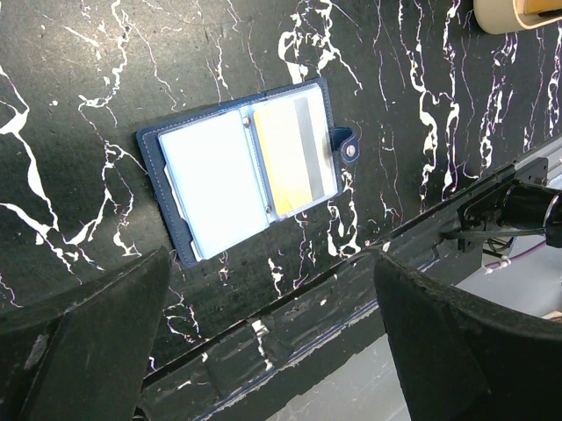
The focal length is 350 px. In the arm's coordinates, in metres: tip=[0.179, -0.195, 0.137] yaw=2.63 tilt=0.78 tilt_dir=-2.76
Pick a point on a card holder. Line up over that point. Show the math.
Card holder: at (237, 167)
Spot straight below the gripper: (191, 202)
Error right in the picture ~ 0.037 m
Error up in the picture ~ 0.021 m
Picture right, in the arm's axes = (cos(yaw), sin(yaw)) = (cos(2.63), sin(2.63)) = (-0.872, 0.490)
Picture up, in the arm's axes = (-sin(yaw), cos(yaw)) = (-0.490, -0.872)
Move = error right * picture right + error up * picture up = 0.037 * (-0.872, 0.490) + 0.021 * (-0.490, -0.872) = (-0.043, 0.000) m
Goal = tip + move = (0.179, -0.195) + (-0.043, 0.000) = (0.136, -0.195) m
Length of the move = sqrt((-0.043)**2 + 0.000**2) = 0.043 m
Already lined up (within 0.02 m)? 0.043 >= 0.02, so no
